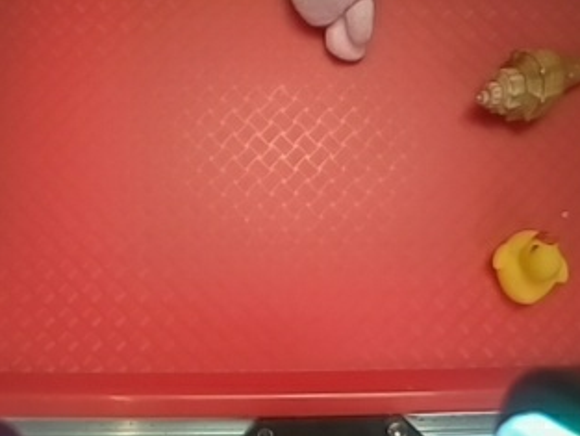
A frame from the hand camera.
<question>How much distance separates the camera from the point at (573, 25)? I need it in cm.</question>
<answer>31.8 cm</answer>
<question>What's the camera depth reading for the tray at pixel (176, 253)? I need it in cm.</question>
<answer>29.7 cm</answer>
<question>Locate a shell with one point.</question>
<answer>(532, 84)</answer>
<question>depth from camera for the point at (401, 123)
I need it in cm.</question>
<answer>30.9 cm</answer>
